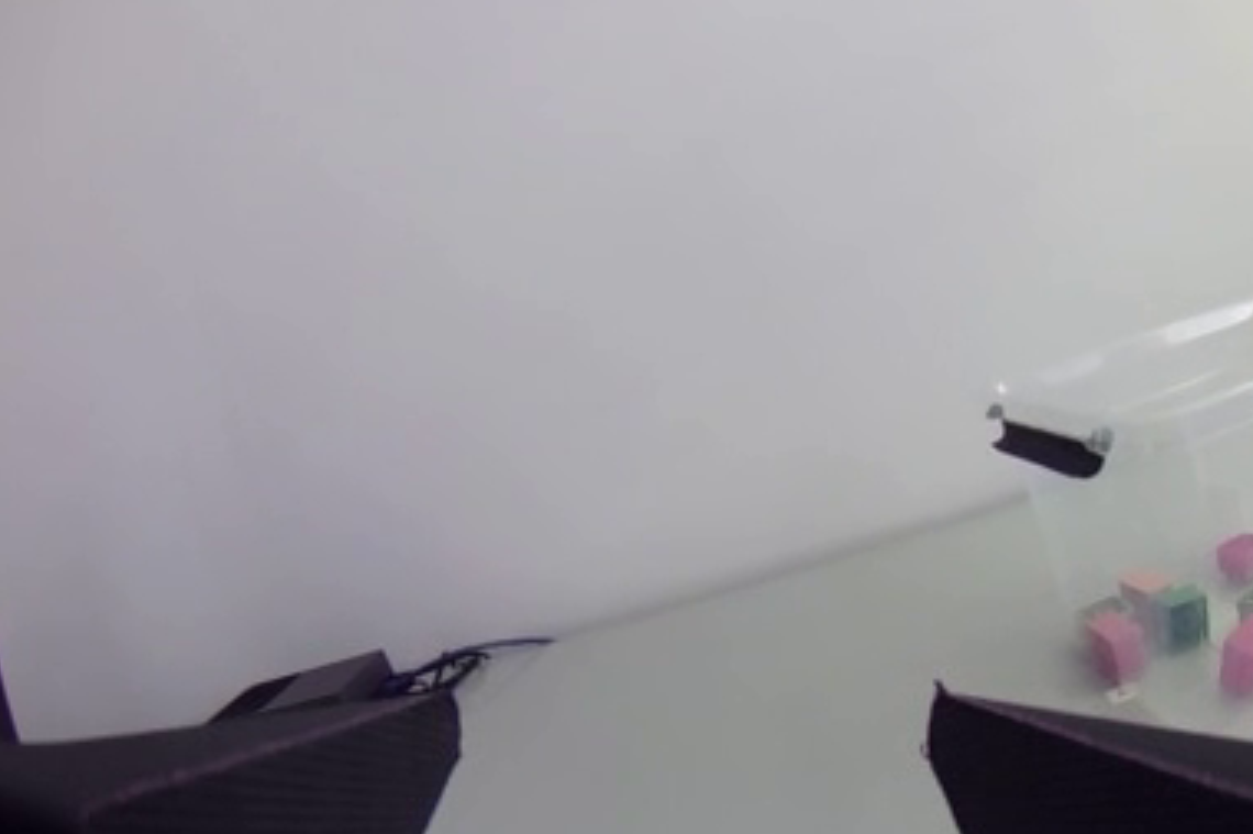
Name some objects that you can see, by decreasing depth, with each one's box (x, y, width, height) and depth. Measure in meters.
- black electronic device: [211, 649, 185, 73], 0.729 m
- pink block: [1088, 613, 59, 73], 0.376 m
- green block: [1154, 583, 56, 70], 0.344 m

